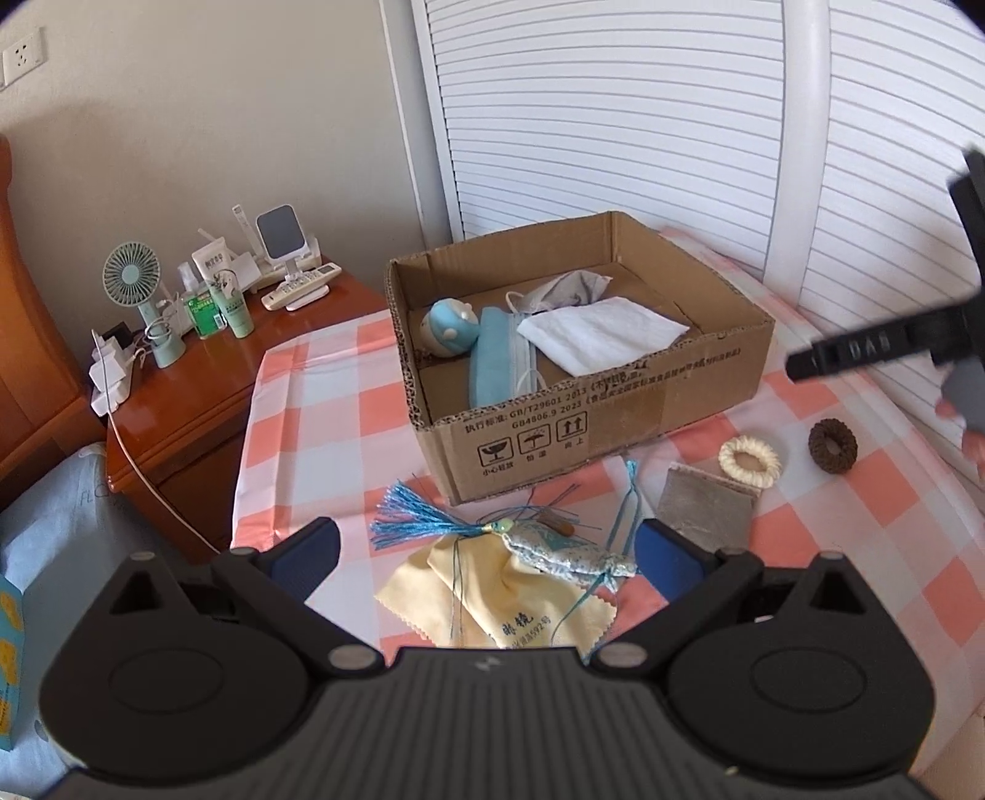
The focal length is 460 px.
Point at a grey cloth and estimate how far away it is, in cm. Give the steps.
Location: (570, 287)
Opposite edges: (511, 309), (611, 278)
Size in pixels = sqrt((611 - 511)^2 + (309 - 278)^2) = 105 px
Physical size: about 9.9 cm
Depth = focal length * physical size / size in pixels = 460 * 9.9 / 105 = 43.4 cm
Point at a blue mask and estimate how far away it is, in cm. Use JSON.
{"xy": [502, 357], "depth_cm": 35.2}
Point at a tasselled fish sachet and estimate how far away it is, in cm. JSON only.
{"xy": [554, 548], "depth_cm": 22.9}
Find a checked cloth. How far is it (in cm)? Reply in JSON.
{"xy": [321, 400], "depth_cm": 39.7}
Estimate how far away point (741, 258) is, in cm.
51.1
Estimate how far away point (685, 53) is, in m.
0.390
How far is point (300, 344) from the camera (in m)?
0.477
